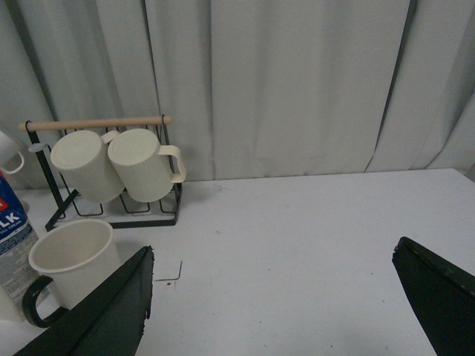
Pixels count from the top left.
The breadth of the cup at (137, 156) is about 0.094 metres.
